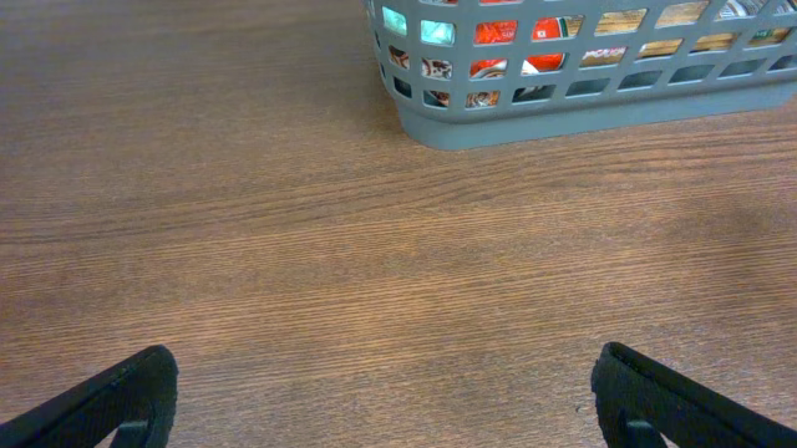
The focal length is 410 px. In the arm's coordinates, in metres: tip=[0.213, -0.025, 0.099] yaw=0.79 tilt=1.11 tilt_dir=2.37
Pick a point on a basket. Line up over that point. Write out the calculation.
Basket: at (477, 100)
Going straight down, the gripper lands: below the picture
Error right in the picture ≈ 0.049 m
Error up in the picture ≈ 0.188 m
Picture right, in the arm's axes = (cos(yaw), sin(yaw)) = (cos(0.79), sin(0.79)) = (0.704, 0.710)
Picture up, in the arm's axes = (-sin(yaw), cos(yaw)) = (-0.710, 0.704)
Move = error right × picture right + error up × picture up = 0.049 × (0.704, 0.710) + 0.188 × (-0.710, 0.704) = (-0.099, 0.167) m
Goal = tip + move = (0.213, -0.025) + (-0.099, 0.167) = (0.114, 0.142) m
Distance to move = √((-0.099)² + 0.167²) = 0.194 m
Lined up already (within 0.02 m)? 0.194 ≥ 0.02, so no
